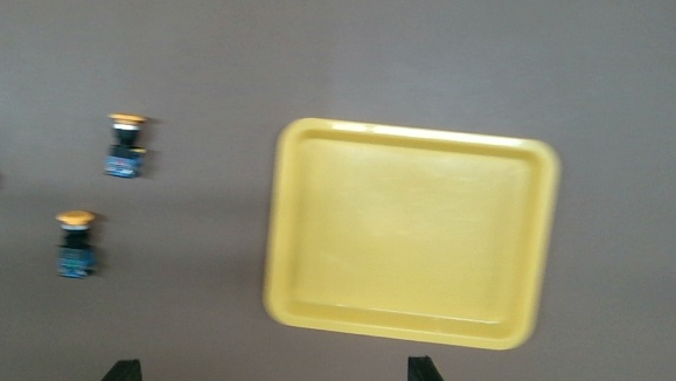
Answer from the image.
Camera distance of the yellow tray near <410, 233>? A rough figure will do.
582 millimetres
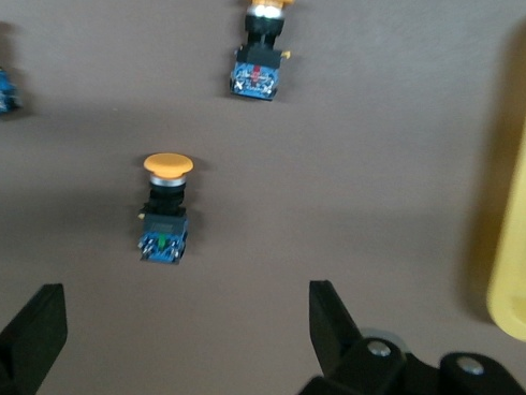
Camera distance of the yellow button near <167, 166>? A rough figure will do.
322 millimetres
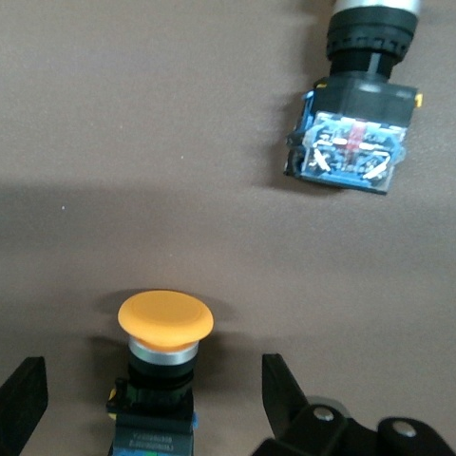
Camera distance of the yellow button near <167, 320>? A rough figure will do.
145 millimetres
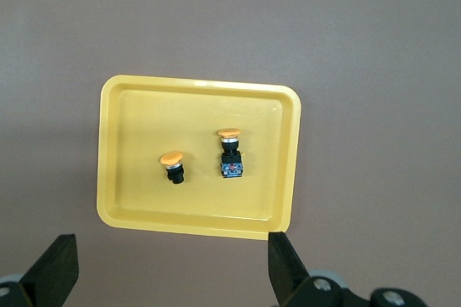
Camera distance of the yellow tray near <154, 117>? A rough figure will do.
571 millimetres
